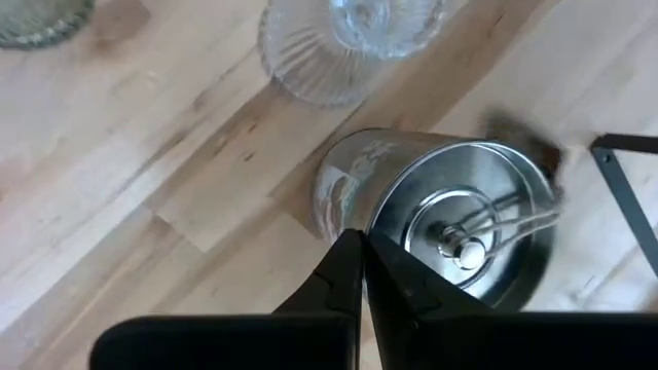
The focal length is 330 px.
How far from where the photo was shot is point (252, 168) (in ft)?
0.618

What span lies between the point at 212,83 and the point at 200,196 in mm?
62

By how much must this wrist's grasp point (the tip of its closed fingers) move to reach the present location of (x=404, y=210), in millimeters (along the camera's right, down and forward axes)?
(14, -10, 3)

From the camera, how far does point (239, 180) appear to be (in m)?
0.187

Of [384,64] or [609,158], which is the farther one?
[609,158]

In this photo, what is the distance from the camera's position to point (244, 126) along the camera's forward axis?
18.3 centimetres

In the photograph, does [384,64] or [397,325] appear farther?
[384,64]

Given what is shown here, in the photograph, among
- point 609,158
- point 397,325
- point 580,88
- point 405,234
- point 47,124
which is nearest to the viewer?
point 397,325

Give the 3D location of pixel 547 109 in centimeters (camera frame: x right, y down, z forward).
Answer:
(15.6, -5.6, 23.9)

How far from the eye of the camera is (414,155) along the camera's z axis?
0.111m

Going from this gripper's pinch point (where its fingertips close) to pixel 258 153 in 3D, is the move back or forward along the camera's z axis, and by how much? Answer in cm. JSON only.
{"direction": "forward", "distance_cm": 7.9}

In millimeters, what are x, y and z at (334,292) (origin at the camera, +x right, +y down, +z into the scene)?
(0, 21, 64)

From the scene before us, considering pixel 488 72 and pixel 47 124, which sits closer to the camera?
pixel 47 124

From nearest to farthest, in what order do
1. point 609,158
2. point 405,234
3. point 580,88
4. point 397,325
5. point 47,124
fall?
point 397,325
point 405,234
point 47,124
point 580,88
point 609,158

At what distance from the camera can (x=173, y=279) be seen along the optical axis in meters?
0.188

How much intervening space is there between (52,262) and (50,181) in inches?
1.70

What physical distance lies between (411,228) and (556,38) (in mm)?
210

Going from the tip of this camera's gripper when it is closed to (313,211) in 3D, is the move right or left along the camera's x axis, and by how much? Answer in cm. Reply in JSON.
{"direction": "left", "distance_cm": 2.3}

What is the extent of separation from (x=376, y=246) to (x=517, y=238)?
6.7 cm

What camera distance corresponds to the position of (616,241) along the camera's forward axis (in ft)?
0.950

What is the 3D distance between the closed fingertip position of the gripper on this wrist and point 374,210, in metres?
0.012

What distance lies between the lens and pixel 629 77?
255 mm

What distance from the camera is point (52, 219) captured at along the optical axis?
0.543ft

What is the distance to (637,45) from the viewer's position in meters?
0.251

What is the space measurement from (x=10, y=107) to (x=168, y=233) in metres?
0.091

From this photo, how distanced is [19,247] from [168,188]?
7.6cm

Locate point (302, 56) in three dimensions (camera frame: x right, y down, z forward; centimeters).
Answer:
(-1.7, -7.3, 18.3)
